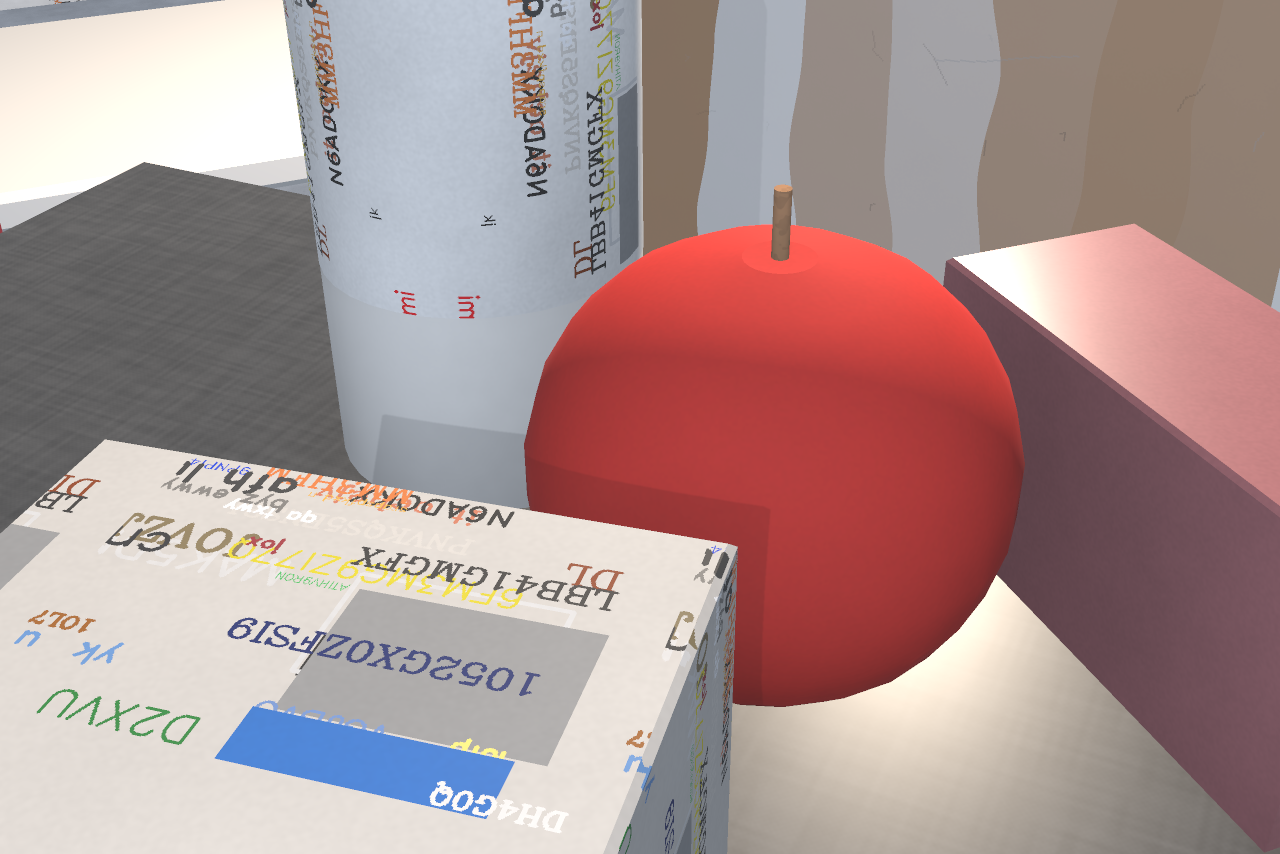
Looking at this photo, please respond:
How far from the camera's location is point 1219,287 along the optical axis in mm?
233

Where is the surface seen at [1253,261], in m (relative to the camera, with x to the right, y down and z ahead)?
(0.218, -0.059, 0.519)

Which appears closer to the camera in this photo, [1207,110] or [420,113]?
[420,113]

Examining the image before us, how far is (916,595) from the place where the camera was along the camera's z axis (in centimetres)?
19.2

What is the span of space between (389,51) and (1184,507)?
13.4 cm

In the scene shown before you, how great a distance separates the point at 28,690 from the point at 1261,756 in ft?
0.504

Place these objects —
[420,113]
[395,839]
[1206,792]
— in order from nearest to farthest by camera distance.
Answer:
[395,839] < [1206,792] < [420,113]

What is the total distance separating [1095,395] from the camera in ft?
0.698

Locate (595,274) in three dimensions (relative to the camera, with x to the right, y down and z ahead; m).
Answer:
(-0.008, -0.026, 0.252)

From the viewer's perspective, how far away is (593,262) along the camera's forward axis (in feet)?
0.822

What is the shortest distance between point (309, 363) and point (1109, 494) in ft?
0.572

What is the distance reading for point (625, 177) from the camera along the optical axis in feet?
0.823

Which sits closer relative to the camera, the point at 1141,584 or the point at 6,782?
the point at 6,782

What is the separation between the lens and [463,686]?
0.122 m

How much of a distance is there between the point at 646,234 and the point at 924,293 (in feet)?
1.416

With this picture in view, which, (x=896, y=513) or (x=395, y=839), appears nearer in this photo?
(x=395, y=839)

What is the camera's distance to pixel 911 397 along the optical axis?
0.617 feet

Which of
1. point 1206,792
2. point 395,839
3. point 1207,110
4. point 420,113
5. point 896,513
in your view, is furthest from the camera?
point 1207,110

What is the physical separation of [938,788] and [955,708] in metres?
0.017

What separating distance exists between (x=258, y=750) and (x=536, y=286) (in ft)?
0.457

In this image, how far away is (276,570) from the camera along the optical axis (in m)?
0.136

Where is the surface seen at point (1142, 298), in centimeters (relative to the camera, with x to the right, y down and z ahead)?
(7.9, -2.0, 23.0)

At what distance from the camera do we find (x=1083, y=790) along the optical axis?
20.8cm
